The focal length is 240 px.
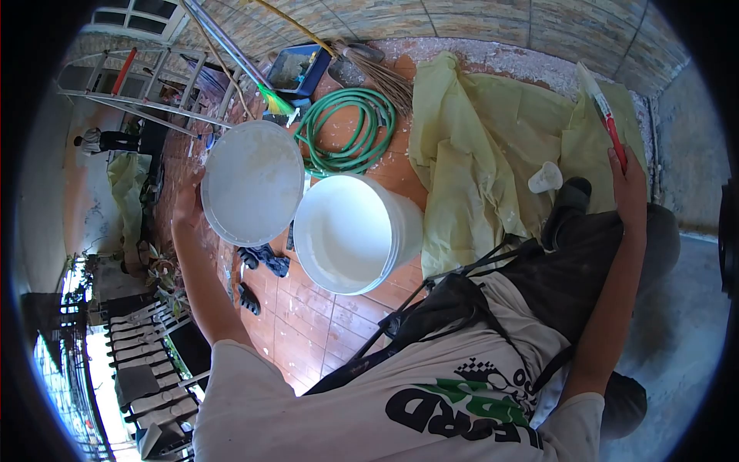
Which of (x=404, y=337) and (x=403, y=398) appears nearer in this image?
(x=403, y=398)

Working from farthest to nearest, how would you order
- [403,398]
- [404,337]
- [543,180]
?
[543,180]
[404,337]
[403,398]

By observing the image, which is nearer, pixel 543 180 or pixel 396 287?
pixel 543 180

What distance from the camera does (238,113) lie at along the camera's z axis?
1.313 metres

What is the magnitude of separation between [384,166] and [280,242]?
27.19 inches

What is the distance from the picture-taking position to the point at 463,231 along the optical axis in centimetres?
78.3

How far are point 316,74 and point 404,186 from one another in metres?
0.785

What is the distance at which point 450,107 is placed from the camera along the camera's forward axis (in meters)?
0.688

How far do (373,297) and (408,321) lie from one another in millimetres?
591

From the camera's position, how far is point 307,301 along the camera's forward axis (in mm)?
1140

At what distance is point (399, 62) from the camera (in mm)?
854

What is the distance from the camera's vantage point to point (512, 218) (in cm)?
67.6

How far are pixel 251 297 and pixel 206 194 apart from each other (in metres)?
1.142

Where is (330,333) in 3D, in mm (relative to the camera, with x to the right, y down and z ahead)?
(-227, 464, 1074)

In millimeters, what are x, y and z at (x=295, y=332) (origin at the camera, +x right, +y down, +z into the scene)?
(-456, 521, 1184)

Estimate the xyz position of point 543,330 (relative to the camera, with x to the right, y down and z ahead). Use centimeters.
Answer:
(26.2, 14.5, 28.3)

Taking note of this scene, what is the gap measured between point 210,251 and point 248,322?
607 millimetres

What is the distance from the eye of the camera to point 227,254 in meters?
1.341

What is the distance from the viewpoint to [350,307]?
3.361 feet

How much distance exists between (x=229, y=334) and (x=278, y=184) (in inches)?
15.51

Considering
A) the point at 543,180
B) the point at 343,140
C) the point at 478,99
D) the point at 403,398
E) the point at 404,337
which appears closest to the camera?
the point at 403,398

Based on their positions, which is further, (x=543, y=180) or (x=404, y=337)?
(x=543, y=180)

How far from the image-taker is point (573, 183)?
2.033ft
